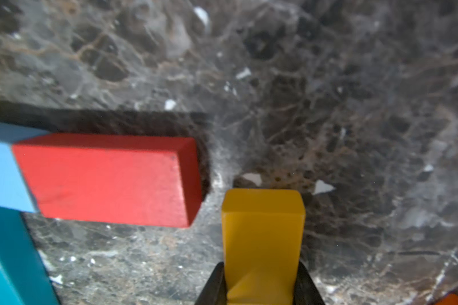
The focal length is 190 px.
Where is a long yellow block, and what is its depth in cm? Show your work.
Location: (263, 214)
Opposite edges: (224, 257), (298, 257)
Size in the image = 298 - 224 = 74 px
True size ≈ 2.8 cm
Distance from the camera = focal length * true size / size in the image = 190 * 2.8 / 74 = 7.2 cm
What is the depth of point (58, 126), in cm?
7.7
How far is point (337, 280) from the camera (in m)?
0.095
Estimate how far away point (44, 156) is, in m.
0.064
